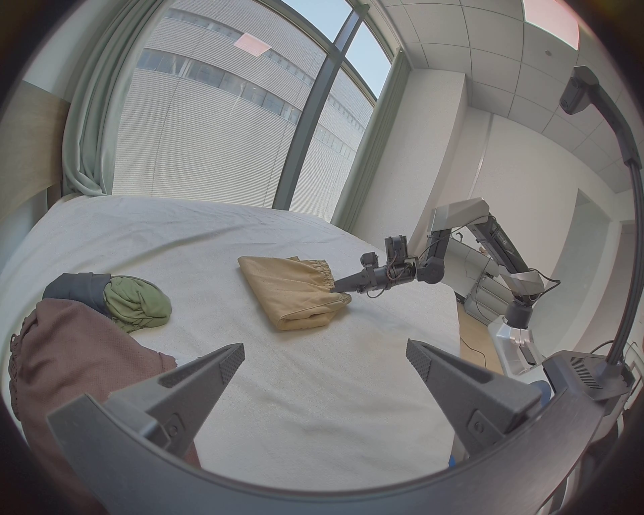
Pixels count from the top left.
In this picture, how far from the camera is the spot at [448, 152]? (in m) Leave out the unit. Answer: 1.66
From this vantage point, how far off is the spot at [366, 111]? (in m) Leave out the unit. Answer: 1.71
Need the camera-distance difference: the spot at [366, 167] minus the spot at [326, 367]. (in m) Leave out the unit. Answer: 1.62
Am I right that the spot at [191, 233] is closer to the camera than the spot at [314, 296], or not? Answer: No
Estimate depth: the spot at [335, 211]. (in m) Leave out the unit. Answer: 2.00
